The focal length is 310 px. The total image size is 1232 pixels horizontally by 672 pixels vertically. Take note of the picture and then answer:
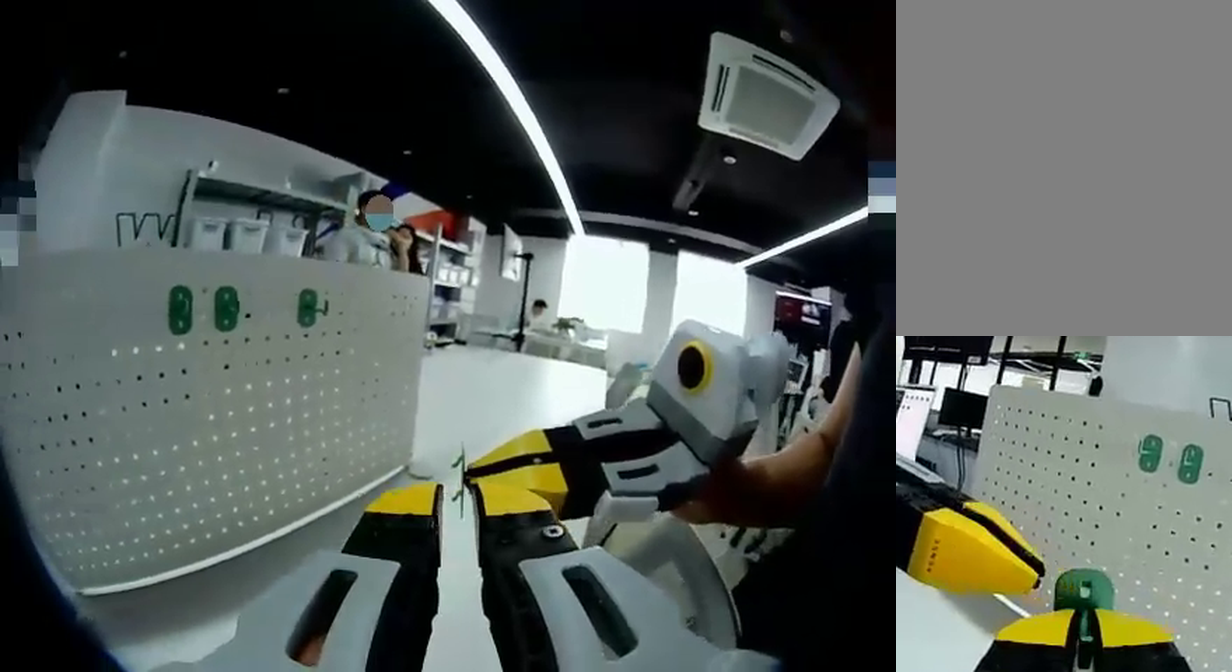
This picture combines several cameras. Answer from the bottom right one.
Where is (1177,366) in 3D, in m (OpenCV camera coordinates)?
(1.021, -1.211, 2.484)

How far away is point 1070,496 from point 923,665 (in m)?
0.32

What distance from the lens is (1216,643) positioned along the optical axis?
332mm

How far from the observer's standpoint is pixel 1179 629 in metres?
0.36

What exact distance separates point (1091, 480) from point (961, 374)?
17.295 ft

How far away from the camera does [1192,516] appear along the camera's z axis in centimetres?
34.2

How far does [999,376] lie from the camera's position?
4538 mm

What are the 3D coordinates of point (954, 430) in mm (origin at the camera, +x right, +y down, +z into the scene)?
(-1042, -674, 2794)

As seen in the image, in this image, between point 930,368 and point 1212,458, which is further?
point 930,368

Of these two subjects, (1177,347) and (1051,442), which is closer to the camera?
(1051,442)

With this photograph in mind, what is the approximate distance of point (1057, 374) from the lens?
396.6 centimetres

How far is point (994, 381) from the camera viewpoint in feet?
15.18

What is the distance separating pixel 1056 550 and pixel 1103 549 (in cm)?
8.2

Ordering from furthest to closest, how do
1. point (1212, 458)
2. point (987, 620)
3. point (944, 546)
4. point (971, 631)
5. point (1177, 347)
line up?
point (1177, 347)
point (987, 620)
point (971, 631)
point (1212, 458)
point (944, 546)

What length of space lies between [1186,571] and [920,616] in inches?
15.59

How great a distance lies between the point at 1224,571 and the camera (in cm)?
32.4

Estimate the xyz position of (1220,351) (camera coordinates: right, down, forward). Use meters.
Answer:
(1.441, -1.359, 2.367)

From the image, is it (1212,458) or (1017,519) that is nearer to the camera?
(1212,458)

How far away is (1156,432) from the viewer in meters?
0.36

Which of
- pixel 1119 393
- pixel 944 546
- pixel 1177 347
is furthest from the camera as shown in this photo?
pixel 1119 393

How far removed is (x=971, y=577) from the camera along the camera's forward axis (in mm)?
110

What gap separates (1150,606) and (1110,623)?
0.31 m
